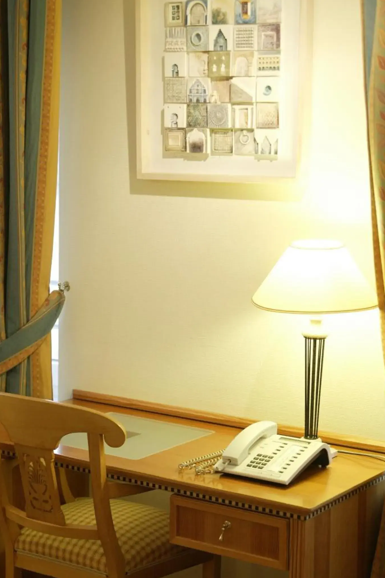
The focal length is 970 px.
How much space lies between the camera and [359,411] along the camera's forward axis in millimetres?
2727

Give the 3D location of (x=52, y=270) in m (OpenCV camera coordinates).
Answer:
(-0.48, -0.06, 3.33)

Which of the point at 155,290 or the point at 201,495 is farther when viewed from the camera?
the point at 155,290

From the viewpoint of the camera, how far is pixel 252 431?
2525mm

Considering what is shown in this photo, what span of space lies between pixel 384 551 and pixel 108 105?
1.60 m

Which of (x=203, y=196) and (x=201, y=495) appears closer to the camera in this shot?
(x=201, y=495)

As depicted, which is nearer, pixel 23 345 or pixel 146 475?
pixel 146 475

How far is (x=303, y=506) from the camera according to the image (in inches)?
86.6

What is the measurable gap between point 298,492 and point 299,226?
32.0 inches

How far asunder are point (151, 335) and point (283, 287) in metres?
0.72

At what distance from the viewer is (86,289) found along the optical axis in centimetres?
323

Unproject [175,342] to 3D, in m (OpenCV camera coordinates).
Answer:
(-0.05, 0.17, 3.06)

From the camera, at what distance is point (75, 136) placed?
320 centimetres

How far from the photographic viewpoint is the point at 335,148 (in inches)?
106

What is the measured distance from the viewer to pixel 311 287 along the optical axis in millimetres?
2473

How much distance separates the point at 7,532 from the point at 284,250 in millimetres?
1111

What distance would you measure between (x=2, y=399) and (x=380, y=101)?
1.23 metres

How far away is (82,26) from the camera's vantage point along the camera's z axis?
314 cm

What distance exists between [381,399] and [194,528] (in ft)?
2.16

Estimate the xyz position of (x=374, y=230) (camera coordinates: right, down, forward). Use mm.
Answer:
(462, -148, 2463)

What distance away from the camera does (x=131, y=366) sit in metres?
3.16
